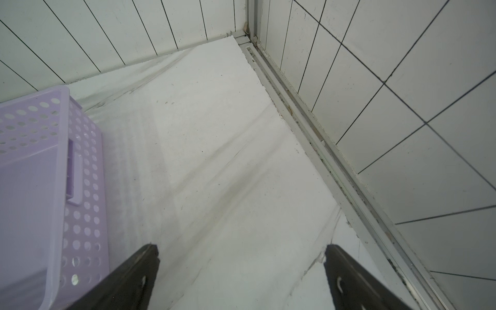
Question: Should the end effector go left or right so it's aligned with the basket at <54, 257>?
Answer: Looks like left.

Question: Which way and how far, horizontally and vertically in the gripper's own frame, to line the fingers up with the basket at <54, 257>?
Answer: You'd move 0.157 m left and 0.047 m down.

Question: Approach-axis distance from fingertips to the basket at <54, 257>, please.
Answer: Around 0.029 m to go.

